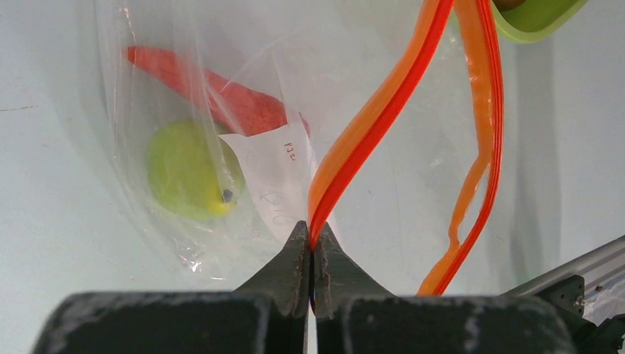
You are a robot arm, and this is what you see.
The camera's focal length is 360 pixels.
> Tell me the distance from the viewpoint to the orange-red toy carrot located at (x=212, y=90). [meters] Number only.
0.287
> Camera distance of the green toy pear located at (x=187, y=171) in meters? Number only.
0.287
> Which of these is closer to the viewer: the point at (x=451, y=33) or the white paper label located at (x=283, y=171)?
white paper label located at (x=283, y=171)
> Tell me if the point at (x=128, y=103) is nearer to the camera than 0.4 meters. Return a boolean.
true
